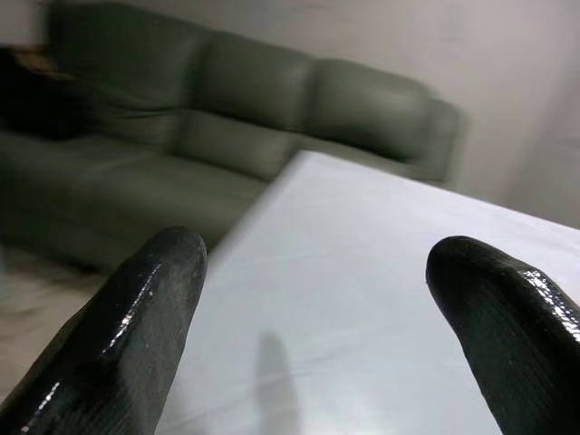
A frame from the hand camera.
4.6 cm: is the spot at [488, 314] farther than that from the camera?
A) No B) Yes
B
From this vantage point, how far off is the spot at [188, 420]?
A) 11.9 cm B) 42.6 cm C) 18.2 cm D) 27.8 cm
C
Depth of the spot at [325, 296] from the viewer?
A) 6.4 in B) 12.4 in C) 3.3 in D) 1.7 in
B
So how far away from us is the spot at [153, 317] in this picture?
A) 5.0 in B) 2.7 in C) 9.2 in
B
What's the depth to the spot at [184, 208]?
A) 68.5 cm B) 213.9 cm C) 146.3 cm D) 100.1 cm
D
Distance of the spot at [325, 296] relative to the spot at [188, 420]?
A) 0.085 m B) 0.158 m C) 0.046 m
B
